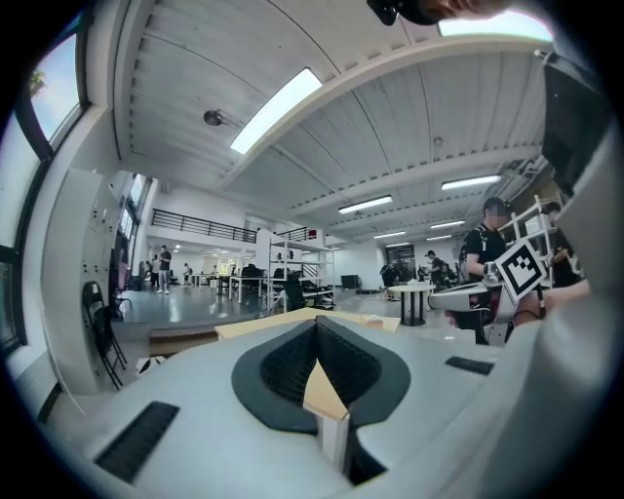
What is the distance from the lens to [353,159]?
2004 mm

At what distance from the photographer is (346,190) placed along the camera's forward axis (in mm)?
2796

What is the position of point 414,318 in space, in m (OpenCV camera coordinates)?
(2.050, 1.417, 2.446)

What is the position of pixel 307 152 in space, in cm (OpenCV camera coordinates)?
(-7.7, -136.9, 188.2)

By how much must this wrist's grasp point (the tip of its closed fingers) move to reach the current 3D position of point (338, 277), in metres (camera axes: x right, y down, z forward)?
(1.072, 1.175, 5.913)

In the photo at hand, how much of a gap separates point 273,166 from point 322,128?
3.269 ft

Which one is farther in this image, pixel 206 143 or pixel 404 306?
pixel 404 306

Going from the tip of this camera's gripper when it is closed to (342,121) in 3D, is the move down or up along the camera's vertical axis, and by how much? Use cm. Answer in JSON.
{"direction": "up", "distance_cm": 152.2}

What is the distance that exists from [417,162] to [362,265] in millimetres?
4166

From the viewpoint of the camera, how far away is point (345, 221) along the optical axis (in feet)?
15.477

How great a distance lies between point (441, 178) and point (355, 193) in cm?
182.5

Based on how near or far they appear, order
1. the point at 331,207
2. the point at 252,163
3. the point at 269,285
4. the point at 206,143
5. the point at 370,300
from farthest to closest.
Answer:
1. the point at 370,300
2. the point at 331,207
3. the point at 269,285
4. the point at 252,163
5. the point at 206,143

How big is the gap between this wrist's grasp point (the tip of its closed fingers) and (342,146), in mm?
2236

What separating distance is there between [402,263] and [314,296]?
3563 mm

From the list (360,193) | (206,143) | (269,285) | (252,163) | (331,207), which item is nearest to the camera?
(206,143)

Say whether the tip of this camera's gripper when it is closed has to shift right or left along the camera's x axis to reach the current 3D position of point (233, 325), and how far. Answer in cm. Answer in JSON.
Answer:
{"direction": "left", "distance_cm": 58.1}

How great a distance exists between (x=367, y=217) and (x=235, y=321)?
4.311 metres

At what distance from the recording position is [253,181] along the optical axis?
2486mm

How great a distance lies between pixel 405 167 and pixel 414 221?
10.420 feet

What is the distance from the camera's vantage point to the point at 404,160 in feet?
6.282

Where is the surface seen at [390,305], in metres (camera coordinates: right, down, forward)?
(2.241, 1.669, 3.806)

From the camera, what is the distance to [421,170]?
193.2 cm

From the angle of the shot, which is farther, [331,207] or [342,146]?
[331,207]

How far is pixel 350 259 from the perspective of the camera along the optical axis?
5.779 m

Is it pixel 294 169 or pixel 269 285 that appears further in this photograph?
pixel 269 285

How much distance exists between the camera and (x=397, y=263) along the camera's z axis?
16.447 ft

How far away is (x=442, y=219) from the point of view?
4147 millimetres
